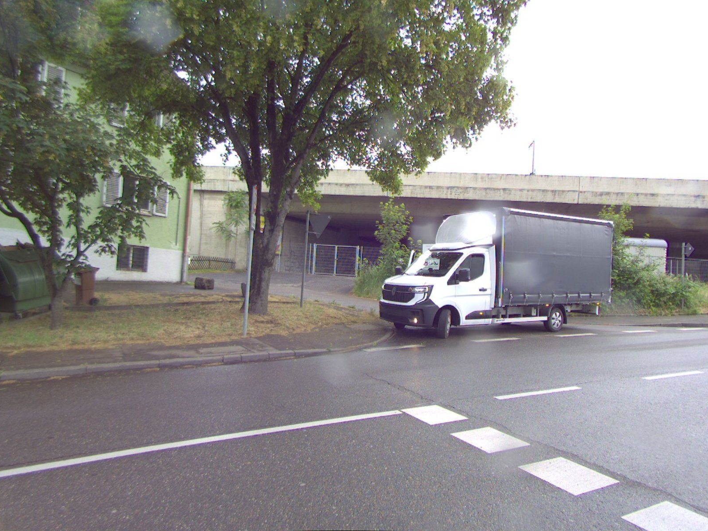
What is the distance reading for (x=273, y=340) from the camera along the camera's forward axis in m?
8.77

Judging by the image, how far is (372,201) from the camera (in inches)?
1305

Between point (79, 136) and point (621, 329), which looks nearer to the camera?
point (79, 136)

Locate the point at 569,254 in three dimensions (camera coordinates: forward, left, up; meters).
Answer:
(12.88, -6.30, 0.31)

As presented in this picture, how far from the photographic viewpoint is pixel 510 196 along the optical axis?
1161 inches

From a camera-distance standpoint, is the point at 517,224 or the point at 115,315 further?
the point at 517,224

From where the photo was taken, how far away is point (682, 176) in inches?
1109

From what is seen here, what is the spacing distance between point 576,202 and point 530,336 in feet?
76.0

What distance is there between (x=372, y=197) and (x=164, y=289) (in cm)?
2095

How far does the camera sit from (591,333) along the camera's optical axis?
11.5 metres

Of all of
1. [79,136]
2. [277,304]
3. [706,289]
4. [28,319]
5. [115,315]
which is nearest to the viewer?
[79,136]

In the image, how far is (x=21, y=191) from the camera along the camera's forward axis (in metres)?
9.54

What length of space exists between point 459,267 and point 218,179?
25.4m

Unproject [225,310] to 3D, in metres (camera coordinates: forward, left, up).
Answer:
(10.89, 3.24, -1.09)

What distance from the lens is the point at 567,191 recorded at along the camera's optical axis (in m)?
29.0

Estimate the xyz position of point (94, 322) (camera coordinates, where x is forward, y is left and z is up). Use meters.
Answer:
(9.24, 5.57, -1.17)

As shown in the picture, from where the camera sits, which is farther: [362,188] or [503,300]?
[362,188]

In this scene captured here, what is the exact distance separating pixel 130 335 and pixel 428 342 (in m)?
6.17

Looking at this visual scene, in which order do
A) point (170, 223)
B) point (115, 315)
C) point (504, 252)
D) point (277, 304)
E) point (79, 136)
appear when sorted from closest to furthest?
1. point (79, 136)
2. point (115, 315)
3. point (504, 252)
4. point (277, 304)
5. point (170, 223)

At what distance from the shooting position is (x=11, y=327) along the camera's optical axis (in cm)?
829

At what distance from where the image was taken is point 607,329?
41.0 feet

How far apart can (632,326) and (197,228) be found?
28.1 metres

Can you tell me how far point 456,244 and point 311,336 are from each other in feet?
15.0
